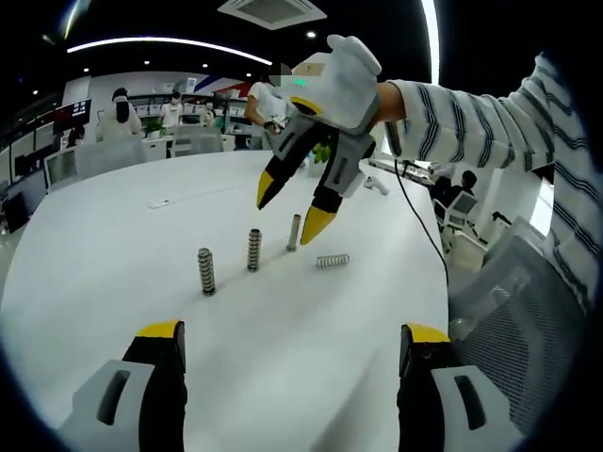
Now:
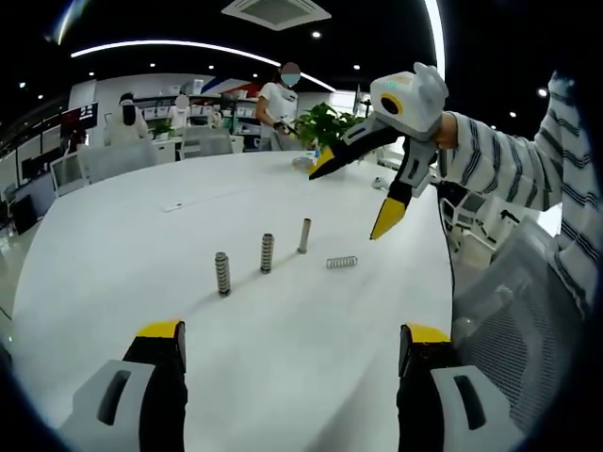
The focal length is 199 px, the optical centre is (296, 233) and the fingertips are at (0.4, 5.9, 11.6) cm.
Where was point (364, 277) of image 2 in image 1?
[356, 276]
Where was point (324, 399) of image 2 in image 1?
[323, 399]
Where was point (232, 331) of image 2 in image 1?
[217, 332]
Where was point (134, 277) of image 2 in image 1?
[120, 274]
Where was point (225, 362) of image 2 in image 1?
[215, 360]
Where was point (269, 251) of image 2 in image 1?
[257, 248]
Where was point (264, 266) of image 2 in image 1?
[251, 263]
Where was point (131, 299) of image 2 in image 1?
[117, 297]
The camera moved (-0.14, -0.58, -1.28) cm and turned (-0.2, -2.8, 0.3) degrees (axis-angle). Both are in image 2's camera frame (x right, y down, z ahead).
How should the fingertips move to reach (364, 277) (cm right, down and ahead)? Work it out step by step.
Match in image 1: (356, 276)
Lens distortion: small
Without the rotation = (356, 276) rotated by (0.2, 2.8, -0.3) degrees = (367, 276)
Shift in x = 367 - 364 = 3 px, too small to triangulate
Depth by eye ≈ 28.9 cm
Right of the camera ≈ 10.5 cm
Down from the camera ≈ 6.7 cm
From the fingertips = (right, down, depth) - fingertips = (10.5, 6.7, 28.9) - (0.4, 5.9, 11.6) = (10.1, 0.8, 17.3) cm
Would closing now pinch that exact spot? no
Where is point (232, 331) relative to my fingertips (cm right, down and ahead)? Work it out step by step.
Match in image 1: (217, 332)
Lens distortion: too large to triangulate
Depth by eye ≈ 18.2 cm
Right of the camera ≈ -6.7 cm
Down from the camera ≈ 10.3 cm
From the fingertips = (right, down, depth) - fingertips = (-6.7, 10.3, 18.2) - (0.4, 5.9, 11.6) = (-7.1, 4.4, 6.6) cm
Would closing now pinch that exact spot? no
